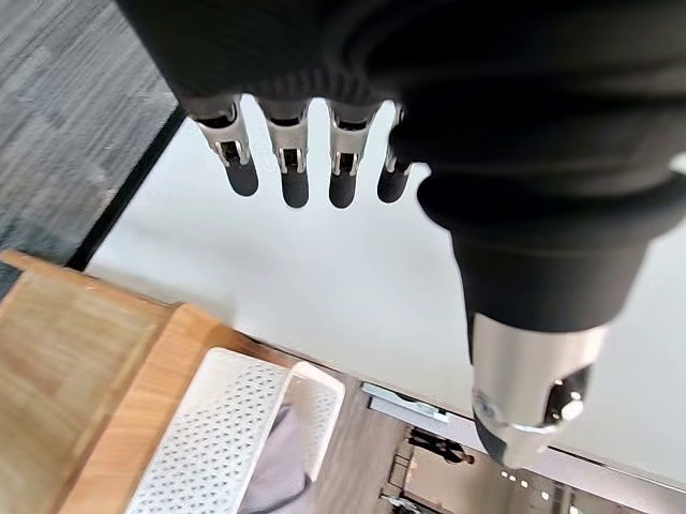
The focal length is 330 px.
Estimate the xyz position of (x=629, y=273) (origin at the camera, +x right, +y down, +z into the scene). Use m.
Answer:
(0.052, 0.000, 0.062)

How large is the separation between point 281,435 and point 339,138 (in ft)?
1.33

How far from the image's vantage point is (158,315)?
371 mm

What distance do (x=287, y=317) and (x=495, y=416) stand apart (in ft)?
1.24

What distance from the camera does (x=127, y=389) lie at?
1.125ft

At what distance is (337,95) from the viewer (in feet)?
0.24

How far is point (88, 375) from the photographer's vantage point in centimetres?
36.7

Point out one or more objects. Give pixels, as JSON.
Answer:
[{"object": "basket", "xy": [232, 439]}]

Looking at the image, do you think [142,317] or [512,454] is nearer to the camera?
[512,454]

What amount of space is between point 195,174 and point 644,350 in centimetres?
70.6

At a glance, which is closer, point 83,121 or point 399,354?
point 399,354

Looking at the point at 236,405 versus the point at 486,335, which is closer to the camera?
the point at 486,335

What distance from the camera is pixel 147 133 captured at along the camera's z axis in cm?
68.2

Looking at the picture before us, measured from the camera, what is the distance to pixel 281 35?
60 millimetres

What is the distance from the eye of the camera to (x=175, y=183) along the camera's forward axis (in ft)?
2.08

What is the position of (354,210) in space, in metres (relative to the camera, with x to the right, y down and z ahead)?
(0.006, -0.099, 0.505)

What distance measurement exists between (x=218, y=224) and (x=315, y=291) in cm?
23.1

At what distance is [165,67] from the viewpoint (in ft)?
0.25
